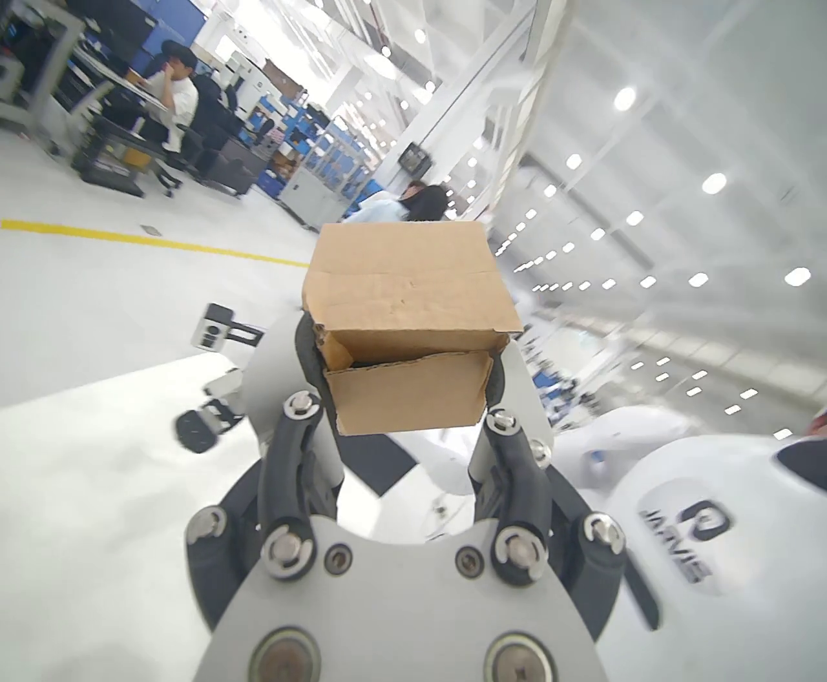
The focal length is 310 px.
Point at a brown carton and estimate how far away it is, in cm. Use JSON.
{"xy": [409, 306], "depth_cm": 11.2}
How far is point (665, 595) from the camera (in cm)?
19.8
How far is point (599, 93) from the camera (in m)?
5.484
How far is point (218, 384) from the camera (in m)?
0.328
